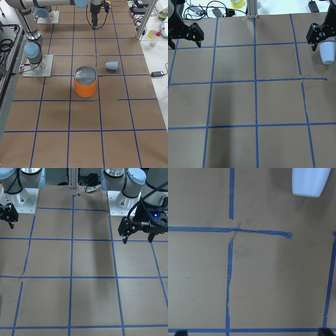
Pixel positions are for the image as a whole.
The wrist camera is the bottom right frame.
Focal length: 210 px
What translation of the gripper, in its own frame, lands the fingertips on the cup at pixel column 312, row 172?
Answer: right by 128 millimeters, up by 190 millimeters and forward by 254 millimeters
